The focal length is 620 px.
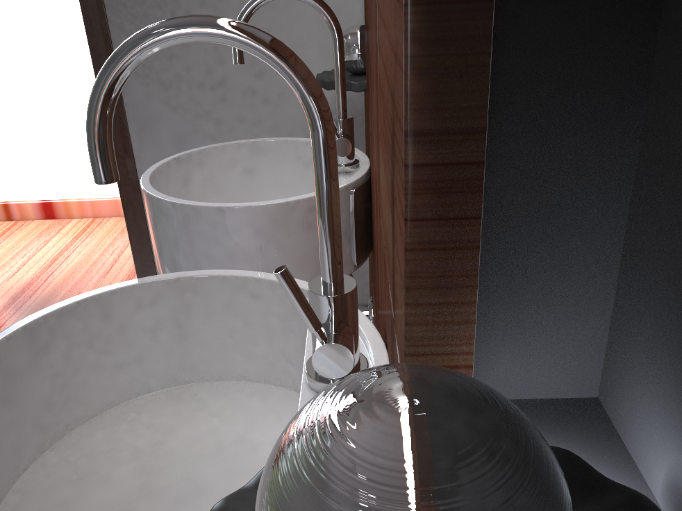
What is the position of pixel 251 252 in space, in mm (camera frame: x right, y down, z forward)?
(-143, -5, 977)

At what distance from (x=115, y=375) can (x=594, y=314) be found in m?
0.59

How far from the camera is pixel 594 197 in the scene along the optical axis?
32cm

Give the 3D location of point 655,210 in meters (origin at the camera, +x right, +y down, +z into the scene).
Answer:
(0.15, -0.02, 0.29)

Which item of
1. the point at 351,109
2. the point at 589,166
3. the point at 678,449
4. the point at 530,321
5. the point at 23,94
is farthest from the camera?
the point at 23,94

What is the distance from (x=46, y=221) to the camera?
3356mm

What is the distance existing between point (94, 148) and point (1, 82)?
3141mm

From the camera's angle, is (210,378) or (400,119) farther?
(210,378)

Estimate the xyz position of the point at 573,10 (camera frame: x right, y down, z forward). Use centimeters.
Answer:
(10, -11, 28)

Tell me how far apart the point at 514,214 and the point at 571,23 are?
0.09 m

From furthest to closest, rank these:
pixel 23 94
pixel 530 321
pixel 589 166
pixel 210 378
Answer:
pixel 23 94, pixel 210 378, pixel 530 321, pixel 589 166

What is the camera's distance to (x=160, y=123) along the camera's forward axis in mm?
1570

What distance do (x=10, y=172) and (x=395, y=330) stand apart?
11.2 ft

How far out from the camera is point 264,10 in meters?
1.45

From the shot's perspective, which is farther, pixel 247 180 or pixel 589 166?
pixel 247 180

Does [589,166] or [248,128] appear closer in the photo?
[589,166]

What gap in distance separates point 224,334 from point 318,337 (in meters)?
0.31

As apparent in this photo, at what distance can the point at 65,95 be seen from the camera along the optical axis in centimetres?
311

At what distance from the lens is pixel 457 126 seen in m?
0.30

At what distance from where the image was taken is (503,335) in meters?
0.35

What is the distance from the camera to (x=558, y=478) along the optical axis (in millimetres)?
181

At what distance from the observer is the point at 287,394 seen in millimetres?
768

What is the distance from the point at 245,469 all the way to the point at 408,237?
1.41 ft
